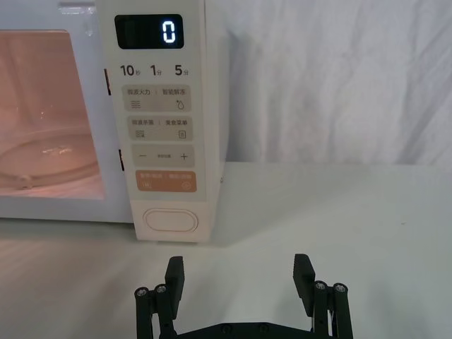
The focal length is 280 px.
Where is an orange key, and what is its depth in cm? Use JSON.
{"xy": [161, 182], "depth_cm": 27.1}
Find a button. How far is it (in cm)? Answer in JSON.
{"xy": [171, 219], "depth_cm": 29.1}
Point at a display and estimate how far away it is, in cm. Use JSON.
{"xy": [149, 32], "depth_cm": 21.3}
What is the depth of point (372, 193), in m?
0.423
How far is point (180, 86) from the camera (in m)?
0.230
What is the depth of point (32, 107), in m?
0.558
